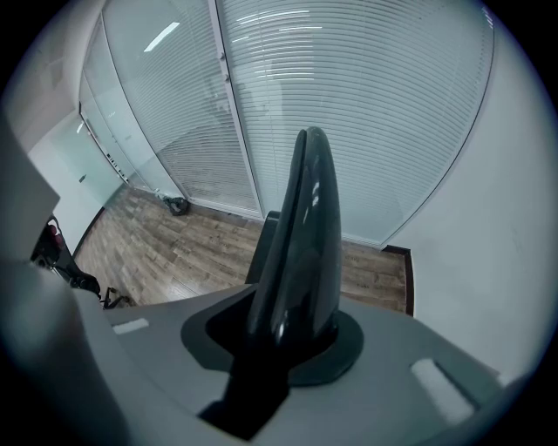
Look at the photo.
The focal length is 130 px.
The z-distance from the camera to the spot at <234, 202> is one thousand two hundred twenty-one millimetres.
In this photo, of the spot at <208, 309> and the spot at <350, 210>, the one closer to the camera is the spot at <208, 309>.
The difference in camera distance, the spot at <366, 247> minus the spot at <337, 121>, is five hundred sixty-one millimetres.
The range from the camera to the spot at <170, 284> is nine hundred seventeen millimetres.
The distance between the lens and the spot at <241, 192> is one thousand sixty millimetres.
The spot at <234, 202> lies at a distance from the spot at <366, 247> of about one thousand two hundred seventy-seven millimetres.
Straight-line distance, the spot at <337, 121> to the spot at <241, 192>: eight hundred forty-five millimetres.
